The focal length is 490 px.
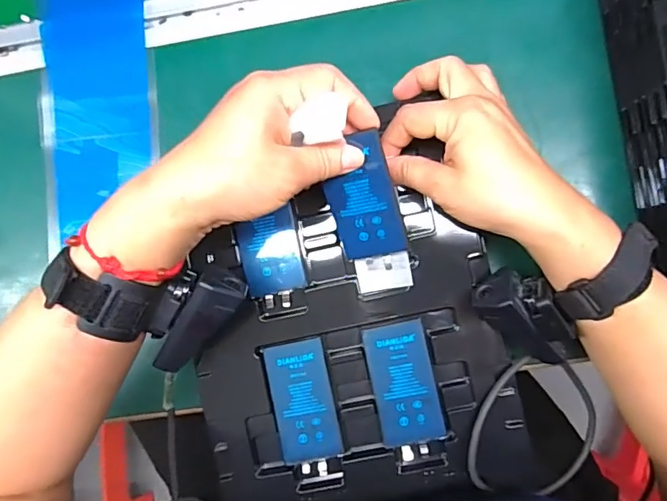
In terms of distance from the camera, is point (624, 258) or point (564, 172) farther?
point (564, 172)

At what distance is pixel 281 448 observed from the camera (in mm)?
357

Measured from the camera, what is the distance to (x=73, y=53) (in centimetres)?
42.7

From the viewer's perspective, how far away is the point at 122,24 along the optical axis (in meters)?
0.447

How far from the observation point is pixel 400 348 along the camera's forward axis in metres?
0.349

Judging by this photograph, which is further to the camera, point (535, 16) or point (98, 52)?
point (98, 52)

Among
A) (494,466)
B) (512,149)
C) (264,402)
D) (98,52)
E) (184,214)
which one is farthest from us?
(98,52)

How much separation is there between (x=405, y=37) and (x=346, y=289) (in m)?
0.206

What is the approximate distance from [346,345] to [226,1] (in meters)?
0.294

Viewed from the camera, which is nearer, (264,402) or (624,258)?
(624,258)

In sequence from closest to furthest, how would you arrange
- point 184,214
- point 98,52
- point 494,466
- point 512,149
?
point 184,214 → point 512,149 → point 494,466 → point 98,52

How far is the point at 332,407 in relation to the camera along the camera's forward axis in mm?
354

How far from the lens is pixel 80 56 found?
16.92 inches

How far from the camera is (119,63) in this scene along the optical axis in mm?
446

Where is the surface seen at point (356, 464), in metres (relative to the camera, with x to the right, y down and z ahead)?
(0.016, 0.151, 0.347)

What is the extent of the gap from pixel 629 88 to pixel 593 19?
0.204 feet

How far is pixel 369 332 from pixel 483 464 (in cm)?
11.4

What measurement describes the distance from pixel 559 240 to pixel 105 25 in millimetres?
414

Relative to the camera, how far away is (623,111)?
0.359m

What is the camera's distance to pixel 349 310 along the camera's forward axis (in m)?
0.351

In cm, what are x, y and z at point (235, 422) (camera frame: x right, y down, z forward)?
(-7.1, 12.5, 36.1)

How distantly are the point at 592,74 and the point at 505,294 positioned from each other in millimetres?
195

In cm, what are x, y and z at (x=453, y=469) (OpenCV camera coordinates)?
(8.2, 14.9, 33.4)
